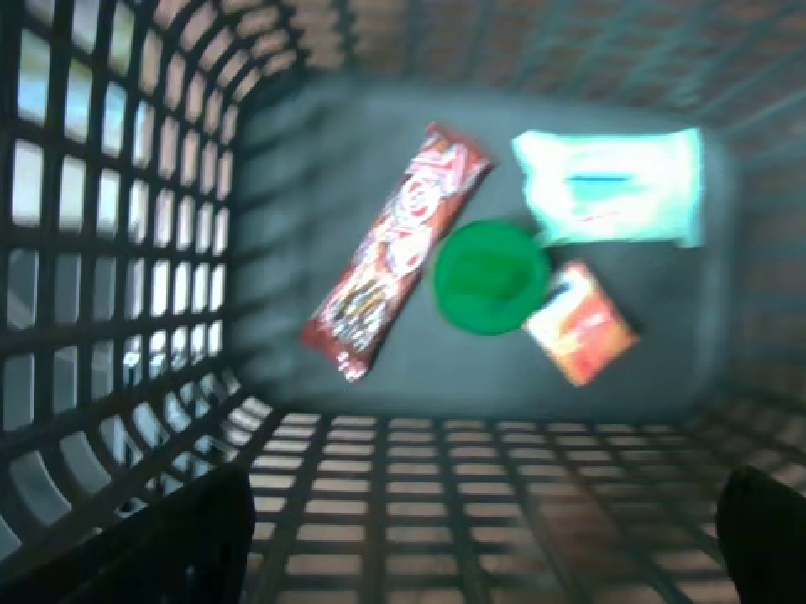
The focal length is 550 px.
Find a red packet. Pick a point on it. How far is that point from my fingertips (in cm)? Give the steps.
Where the fingertips would meet: at (477, 495), depth ≈ 9.5 cm
Red packet: at (346, 328), depth ≈ 36.3 cm
Ahead = object depth - fingertip depth = 36.3 - 9.5 = 26.8 cm
Right of the fingertips ≈ -9.0 cm
Down from the fingertips ≈ -1.7 cm
Total distance = √(ahead² + right² + down²) = √(26.8² + (-9.0)² + (-1.7)²) = 28.3 cm
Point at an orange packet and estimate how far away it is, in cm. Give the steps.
Position in the image: (576, 328)
Edge pixels: (545, 350), (606, 299)
Size in the image = √((606 - 545)² + (350 - 299)²) = 80 px
True size ≈ 5.5 cm
Distance from the camera = focal length × true size / size in the image = 550 × 5.5 / 80 = 37.8 cm
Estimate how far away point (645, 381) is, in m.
0.408
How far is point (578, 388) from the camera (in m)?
0.400
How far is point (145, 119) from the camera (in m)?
0.247
